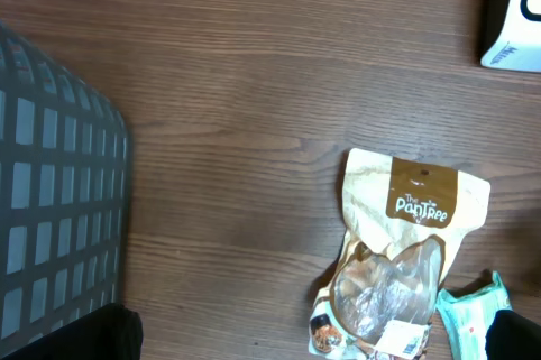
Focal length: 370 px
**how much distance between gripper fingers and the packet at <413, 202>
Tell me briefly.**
27.4 centimeters in a straight line.

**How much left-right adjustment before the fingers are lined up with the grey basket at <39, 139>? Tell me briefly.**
16.0 centimeters left, approximately.

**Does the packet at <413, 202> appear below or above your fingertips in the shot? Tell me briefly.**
The packet at <413, 202> appears above the fingertips in the shot.

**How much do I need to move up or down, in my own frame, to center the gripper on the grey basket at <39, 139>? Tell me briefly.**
0.8 centimeters up in the wrist view.

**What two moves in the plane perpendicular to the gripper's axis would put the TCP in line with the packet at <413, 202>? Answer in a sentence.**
Move the gripper 10.0 centimeters right and 8.6 centimeters down.

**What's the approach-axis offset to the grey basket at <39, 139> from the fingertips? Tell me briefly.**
About 13.8 centimeters along the axis.

